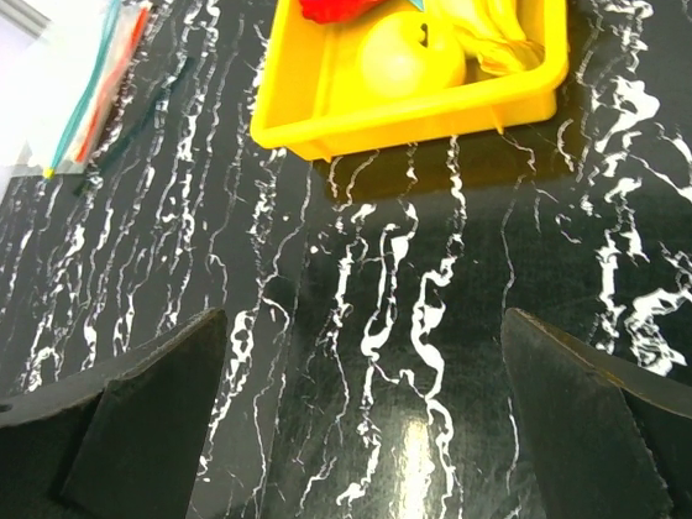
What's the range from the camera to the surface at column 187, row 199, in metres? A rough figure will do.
0.52 metres
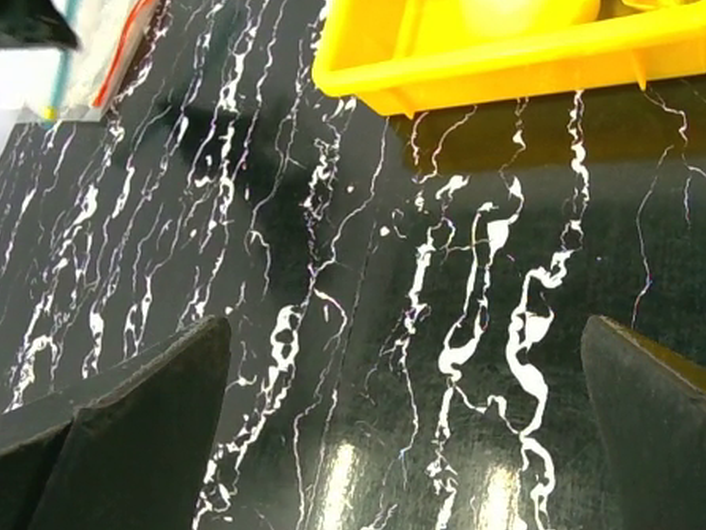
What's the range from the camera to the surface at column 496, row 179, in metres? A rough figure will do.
0.37 metres
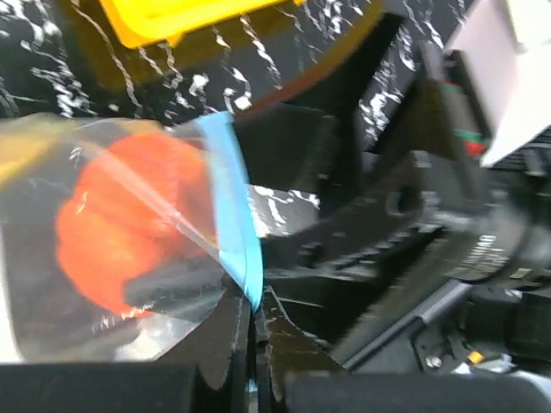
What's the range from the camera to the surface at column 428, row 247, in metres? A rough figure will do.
0.11 metres
